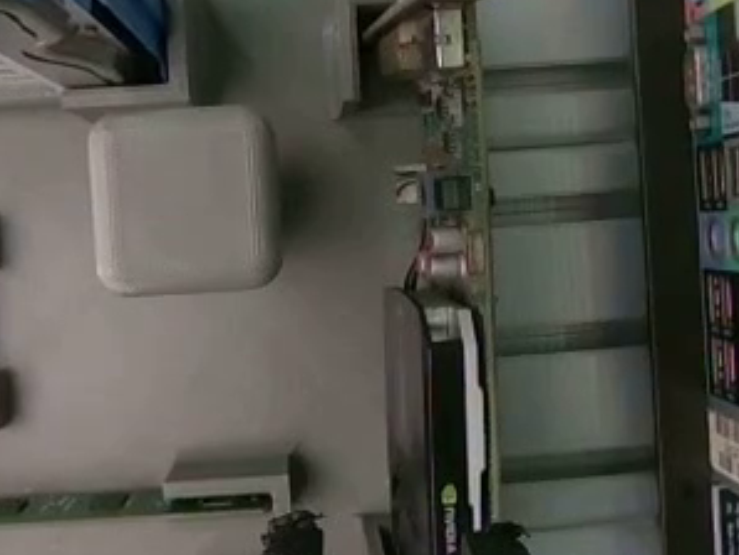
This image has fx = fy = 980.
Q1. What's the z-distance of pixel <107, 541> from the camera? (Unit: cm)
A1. 29.5

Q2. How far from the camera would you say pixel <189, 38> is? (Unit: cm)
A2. 25.3

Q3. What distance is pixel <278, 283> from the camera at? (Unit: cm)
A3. 29.3

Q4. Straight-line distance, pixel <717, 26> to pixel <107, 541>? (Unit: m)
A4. 0.229

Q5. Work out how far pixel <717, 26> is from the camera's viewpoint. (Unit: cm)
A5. 26.0

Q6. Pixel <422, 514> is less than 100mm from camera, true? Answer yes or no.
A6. No

